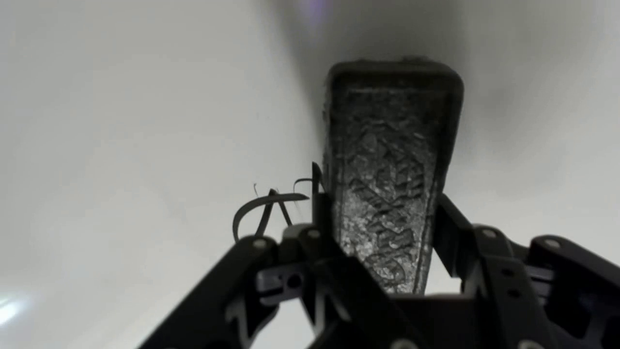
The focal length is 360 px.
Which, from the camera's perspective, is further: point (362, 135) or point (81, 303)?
point (81, 303)

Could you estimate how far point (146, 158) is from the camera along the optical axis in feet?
0.693

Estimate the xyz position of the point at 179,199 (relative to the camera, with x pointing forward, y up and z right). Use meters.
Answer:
(0.219, -0.014, -0.082)

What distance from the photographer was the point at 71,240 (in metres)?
0.252

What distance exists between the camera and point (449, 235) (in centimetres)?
13.9

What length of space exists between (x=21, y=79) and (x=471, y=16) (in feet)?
0.819

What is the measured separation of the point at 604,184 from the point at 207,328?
0.193 m

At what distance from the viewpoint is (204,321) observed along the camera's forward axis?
0.278ft

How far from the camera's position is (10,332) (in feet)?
1.011

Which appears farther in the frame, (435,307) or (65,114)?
(65,114)

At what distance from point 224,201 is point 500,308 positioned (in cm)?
16.5

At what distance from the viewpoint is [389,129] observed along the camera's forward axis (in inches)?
5.26

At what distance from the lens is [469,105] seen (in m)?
0.172

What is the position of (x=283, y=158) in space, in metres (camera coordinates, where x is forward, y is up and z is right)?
(0.194, 0.010, -0.016)

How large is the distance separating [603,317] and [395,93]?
0.090m

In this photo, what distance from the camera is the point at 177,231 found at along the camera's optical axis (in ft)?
0.757

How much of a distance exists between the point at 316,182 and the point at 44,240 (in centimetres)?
20.9

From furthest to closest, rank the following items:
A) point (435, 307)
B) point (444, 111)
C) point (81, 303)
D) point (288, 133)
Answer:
point (81, 303) → point (288, 133) → point (444, 111) → point (435, 307)

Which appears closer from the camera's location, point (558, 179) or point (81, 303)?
point (558, 179)

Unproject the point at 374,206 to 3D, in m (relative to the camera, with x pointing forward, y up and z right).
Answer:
(0.147, -0.013, 0.025)

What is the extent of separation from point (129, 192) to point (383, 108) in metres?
0.174

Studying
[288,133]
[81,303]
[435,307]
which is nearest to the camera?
[435,307]

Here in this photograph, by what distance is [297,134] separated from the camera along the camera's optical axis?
186 mm
